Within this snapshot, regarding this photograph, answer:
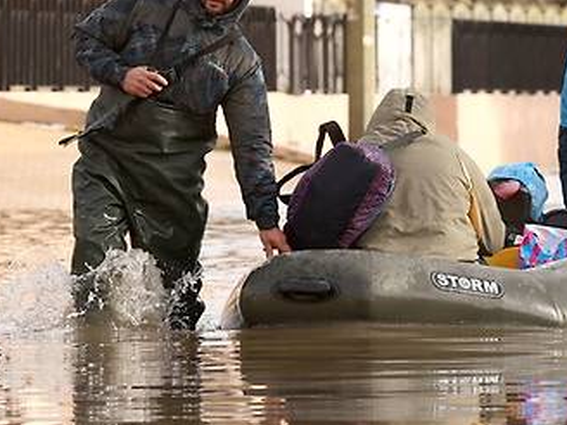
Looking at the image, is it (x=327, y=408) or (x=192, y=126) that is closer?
(x=327, y=408)

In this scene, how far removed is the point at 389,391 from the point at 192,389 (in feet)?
2.31

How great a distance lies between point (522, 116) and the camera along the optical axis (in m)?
50.7

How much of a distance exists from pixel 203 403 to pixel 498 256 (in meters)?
4.01

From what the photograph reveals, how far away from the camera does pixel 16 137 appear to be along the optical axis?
35.2 metres

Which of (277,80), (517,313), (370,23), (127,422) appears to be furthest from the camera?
(277,80)

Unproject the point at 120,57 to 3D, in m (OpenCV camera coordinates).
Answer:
(-0.67, -0.63, 15.15)

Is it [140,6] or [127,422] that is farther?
[140,6]

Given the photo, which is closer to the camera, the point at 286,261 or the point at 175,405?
the point at 175,405

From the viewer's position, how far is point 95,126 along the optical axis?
600 inches

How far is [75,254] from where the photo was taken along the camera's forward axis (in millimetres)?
15461

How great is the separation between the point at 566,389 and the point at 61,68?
2794 cm

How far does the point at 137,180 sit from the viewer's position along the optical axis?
601 inches

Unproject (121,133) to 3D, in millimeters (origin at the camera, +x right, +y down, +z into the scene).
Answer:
(-661, -322, 15231)

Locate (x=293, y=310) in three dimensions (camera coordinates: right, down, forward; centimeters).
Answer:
(4, 39, 1499)

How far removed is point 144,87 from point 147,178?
1.59 ft

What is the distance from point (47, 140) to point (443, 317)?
67.3 feet

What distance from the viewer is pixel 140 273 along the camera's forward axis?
1539 cm

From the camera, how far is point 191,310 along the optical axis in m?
15.7

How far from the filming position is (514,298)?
49.1 feet

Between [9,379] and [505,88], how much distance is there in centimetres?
3859

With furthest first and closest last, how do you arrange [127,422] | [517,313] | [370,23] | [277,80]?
[277,80]
[370,23]
[517,313]
[127,422]

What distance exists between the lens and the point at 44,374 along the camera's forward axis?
13.4 m
